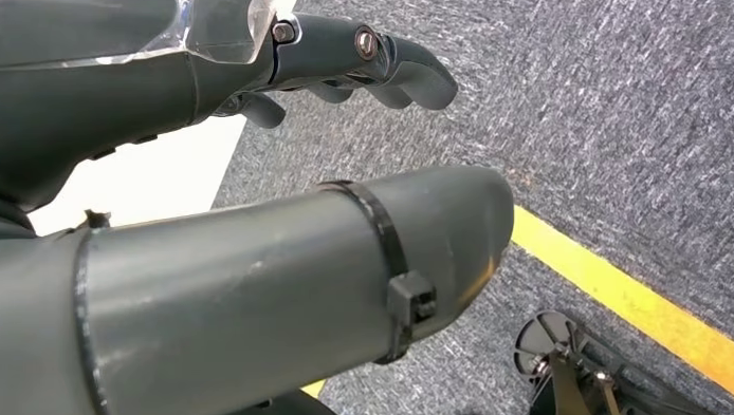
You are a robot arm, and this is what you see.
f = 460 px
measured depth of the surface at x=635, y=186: 0.548 m
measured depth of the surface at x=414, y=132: 0.781 m
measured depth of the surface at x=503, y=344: 0.636 m
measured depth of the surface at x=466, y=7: 0.735 m
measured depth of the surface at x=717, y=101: 0.505 m
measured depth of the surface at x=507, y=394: 0.627 m
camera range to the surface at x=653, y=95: 0.547 m
